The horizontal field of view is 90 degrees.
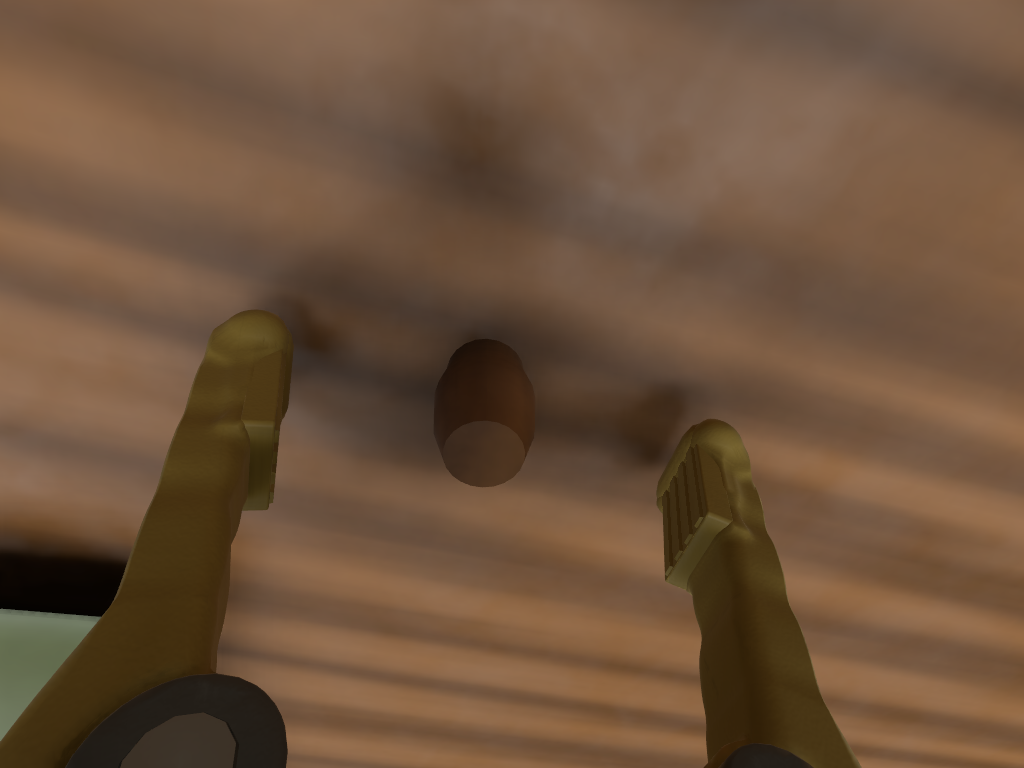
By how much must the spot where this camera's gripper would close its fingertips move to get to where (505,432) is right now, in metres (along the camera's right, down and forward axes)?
(0.004, 0.003, -0.027)

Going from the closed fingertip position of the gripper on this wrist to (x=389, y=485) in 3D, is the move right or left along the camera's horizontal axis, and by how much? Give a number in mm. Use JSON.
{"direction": "left", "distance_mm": 34}

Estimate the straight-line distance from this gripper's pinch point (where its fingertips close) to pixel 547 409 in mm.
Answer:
22

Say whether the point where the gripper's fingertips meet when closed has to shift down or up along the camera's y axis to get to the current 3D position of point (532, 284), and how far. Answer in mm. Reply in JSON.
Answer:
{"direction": "up", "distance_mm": 33}

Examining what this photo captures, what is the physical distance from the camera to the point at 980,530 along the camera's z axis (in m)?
0.183

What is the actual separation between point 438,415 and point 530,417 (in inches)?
0.83

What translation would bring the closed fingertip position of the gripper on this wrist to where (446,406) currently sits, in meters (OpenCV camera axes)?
(-0.009, -0.003, -0.021)

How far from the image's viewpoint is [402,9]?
0.104 metres

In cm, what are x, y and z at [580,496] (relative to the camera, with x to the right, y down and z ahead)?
(2.3, 3.7, 16.8)

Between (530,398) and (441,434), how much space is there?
0.024m

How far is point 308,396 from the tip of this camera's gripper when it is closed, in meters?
0.054

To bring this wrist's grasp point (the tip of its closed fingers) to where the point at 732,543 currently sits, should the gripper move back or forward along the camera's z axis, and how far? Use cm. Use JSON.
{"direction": "back", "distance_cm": 3.4}

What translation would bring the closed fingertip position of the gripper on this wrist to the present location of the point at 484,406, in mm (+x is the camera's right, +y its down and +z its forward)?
(-1, -3, -26)

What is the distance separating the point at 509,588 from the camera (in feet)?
0.617

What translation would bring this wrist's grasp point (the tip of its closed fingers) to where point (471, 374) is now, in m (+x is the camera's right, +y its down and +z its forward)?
(-0.004, -0.010, -0.017)

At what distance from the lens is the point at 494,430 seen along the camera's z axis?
0.108 meters

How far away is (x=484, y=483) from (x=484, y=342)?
0.132ft

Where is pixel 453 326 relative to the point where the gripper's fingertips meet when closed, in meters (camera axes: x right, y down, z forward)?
(-0.011, -0.023, 0.002)

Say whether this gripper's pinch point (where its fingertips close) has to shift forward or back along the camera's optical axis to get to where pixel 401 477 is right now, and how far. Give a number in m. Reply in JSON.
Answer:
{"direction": "forward", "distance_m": 0.026}

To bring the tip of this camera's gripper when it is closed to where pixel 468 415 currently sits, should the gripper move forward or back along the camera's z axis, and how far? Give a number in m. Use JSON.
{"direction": "back", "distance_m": 0.027}
